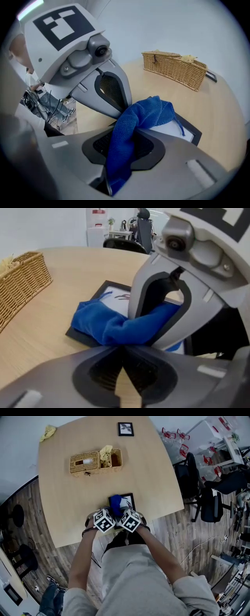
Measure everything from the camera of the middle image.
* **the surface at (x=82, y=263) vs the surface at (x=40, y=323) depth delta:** 15.9cm
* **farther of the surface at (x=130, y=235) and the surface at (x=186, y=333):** The surface at (x=130, y=235)
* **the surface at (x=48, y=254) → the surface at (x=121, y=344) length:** 62.0cm
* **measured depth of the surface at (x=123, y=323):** 9.9cm
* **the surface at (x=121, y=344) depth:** 8.6cm
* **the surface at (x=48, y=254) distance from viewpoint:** 33.8cm
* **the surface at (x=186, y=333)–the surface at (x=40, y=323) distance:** 23.9cm
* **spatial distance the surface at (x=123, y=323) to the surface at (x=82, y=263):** 30.8cm
